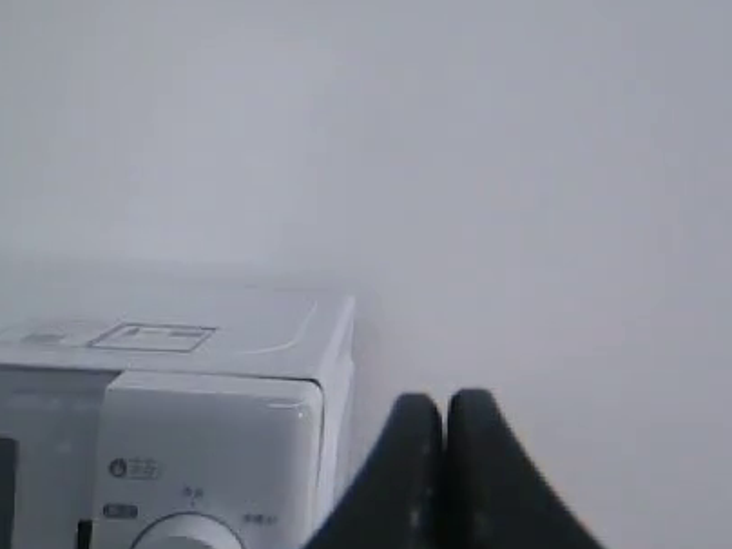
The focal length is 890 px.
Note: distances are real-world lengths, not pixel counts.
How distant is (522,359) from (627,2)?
0.907 feet

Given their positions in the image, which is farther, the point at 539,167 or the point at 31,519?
the point at 539,167

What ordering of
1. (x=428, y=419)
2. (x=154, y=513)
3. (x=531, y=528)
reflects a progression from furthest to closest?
1. (x=154, y=513)
2. (x=428, y=419)
3. (x=531, y=528)

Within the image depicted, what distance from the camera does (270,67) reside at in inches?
25.52

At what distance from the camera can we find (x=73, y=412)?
38.5cm

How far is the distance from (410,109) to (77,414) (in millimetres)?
351

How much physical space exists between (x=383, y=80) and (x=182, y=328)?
10.80 inches

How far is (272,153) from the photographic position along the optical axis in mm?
658

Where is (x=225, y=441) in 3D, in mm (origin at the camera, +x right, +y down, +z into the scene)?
(-53, 63, 352)

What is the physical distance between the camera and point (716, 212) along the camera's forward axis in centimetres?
65.0

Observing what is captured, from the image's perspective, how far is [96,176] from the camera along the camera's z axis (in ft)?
2.188

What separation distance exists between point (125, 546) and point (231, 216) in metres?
0.343

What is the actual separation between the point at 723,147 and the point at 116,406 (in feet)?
1.586

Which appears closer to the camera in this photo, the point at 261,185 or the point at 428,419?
the point at 428,419

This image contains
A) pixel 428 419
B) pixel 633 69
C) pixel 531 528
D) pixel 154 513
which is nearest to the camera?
pixel 531 528

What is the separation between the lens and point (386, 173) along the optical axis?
65.6 cm

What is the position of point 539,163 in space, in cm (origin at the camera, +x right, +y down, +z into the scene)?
(12.8, -8.2, 65.0)

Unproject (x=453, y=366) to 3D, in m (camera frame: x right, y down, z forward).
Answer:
(0.067, 0.070, 0.678)

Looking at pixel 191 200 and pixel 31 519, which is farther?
pixel 191 200

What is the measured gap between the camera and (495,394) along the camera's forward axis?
68.0 centimetres

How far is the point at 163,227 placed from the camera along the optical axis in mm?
670

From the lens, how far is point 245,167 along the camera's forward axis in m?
0.661

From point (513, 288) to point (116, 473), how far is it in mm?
378
